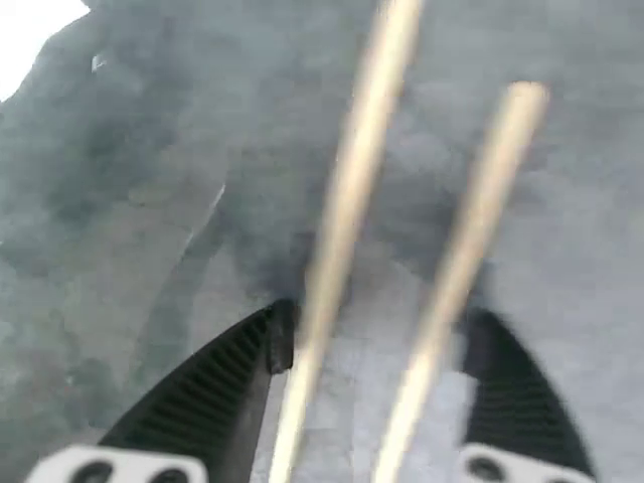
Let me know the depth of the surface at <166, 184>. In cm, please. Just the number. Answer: 10.5
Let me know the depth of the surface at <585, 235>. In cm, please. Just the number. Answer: 10.9
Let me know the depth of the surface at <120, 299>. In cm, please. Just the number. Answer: 12.3
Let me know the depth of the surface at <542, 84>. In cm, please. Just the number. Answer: 9.2
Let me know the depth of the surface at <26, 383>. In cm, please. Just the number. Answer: 14.1
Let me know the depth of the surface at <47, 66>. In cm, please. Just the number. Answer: 9.4
